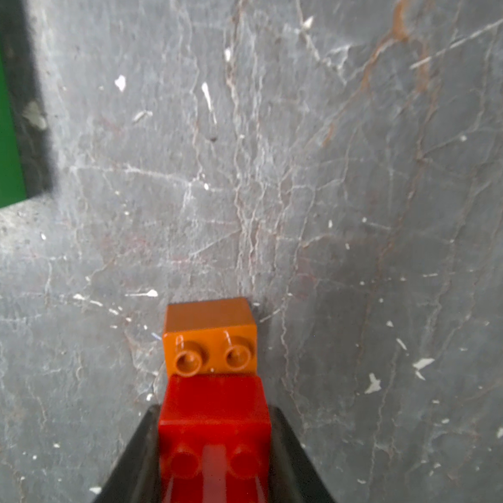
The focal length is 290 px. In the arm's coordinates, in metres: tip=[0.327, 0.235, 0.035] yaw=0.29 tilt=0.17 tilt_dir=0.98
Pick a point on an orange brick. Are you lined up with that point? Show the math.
Orange brick: pixel (210, 330)
Spot straight below the gripper: (220, 419)
Error right in the picture ≈ -0.002 m
Error up in the picture ≈ 0.027 m
Picture right, in the arm's axes = (cos(yaw), sin(yaw)) = (cos(0.29), sin(0.29)) = (0.958, 0.286)
Picture up, in the arm's axes = (-sin(yaw), cos(yaw)) = (-0.286, 0.958)
Move = error right · picture right + error up · picture up = -0.002 · (0.958, 0.286) + 0.027 · (-0.286, 0.958) = (-0.010, 0.025) m
New position = tip + move = (0.327, 0.235) + (-0.010, 0.025) = (0.317, 0.260) m
Length of the move = √((-0.010)² + 0.025²) = 0.027 m
Lined up (within 0.02 m)? 0.027 ≥ 0.02, so no
